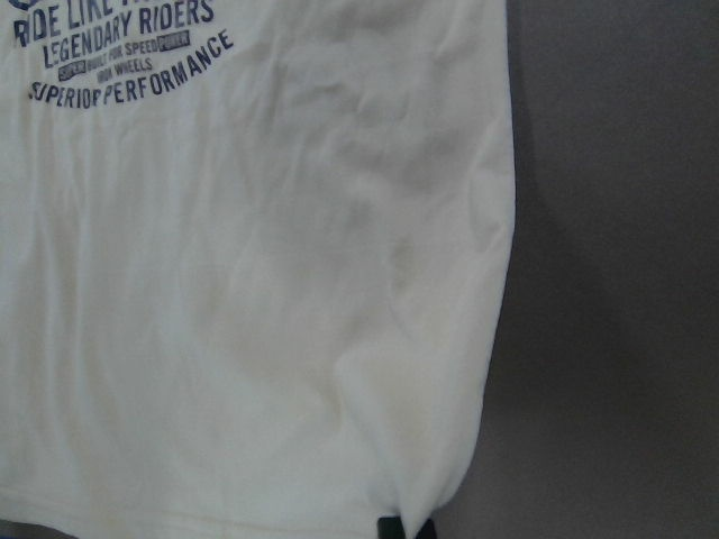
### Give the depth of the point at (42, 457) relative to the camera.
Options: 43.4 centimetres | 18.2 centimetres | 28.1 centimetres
28.1 centimetres

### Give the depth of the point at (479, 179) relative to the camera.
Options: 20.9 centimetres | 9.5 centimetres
20.9 centimetres

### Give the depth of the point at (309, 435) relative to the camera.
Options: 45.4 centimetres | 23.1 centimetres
23.1 centimetres

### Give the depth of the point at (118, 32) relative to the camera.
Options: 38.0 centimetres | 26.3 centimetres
26.3 centimetres

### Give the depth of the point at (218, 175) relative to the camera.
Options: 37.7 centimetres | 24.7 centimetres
24.7 centimetres

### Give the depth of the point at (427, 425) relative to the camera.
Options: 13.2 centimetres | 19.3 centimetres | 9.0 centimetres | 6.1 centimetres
19.3 centimetres

